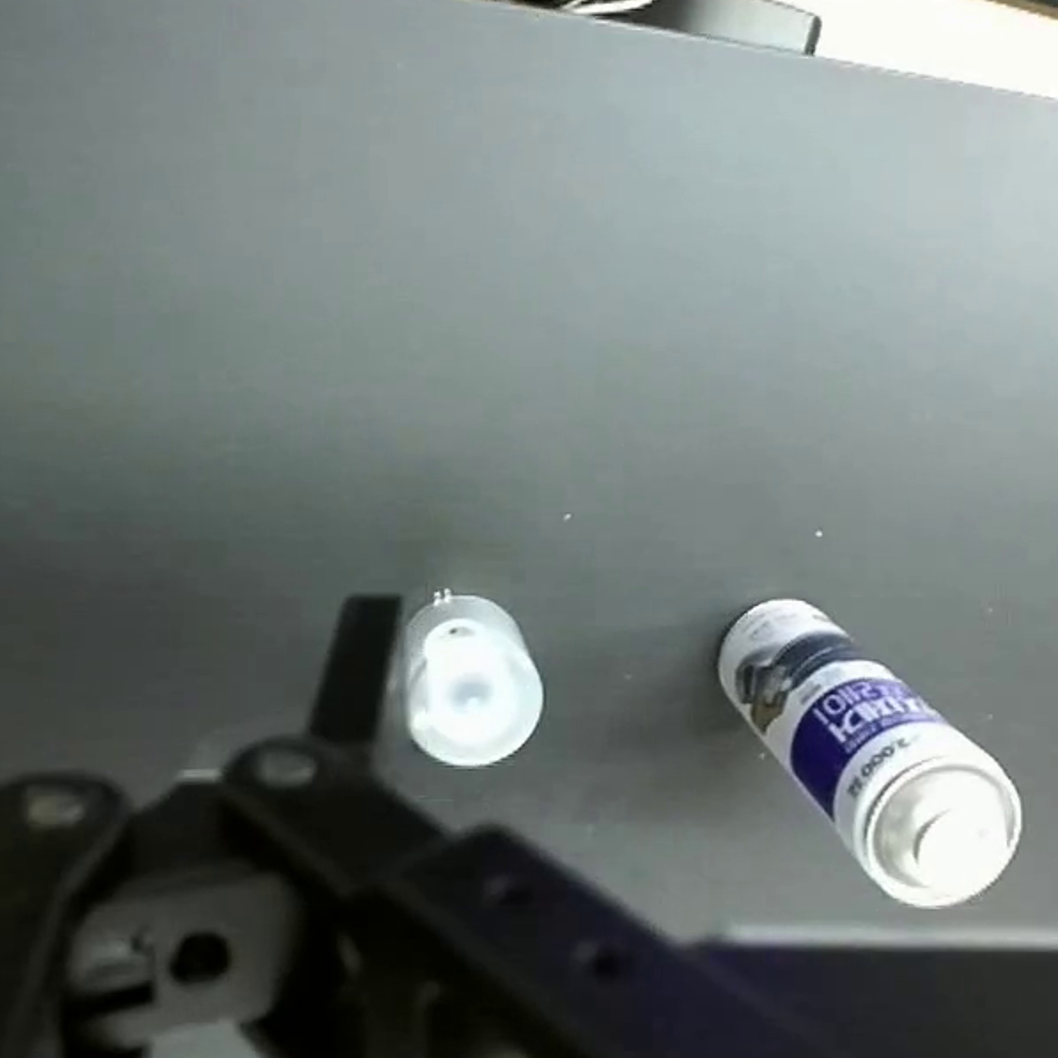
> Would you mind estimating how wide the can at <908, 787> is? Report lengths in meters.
Somewhere near 0.057 m.
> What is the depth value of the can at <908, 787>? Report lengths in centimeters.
Around 45.9 cm.
